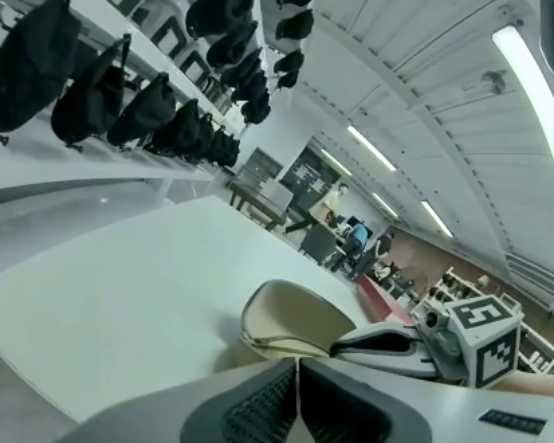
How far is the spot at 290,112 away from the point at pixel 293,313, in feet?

16.3 ft

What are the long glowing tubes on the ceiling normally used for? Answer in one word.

Lighting

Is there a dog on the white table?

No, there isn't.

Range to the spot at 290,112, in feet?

14.6 ft

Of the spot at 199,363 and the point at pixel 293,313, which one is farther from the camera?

the point at pixel 293,313

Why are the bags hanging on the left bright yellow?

They aren't yellow; they're black.

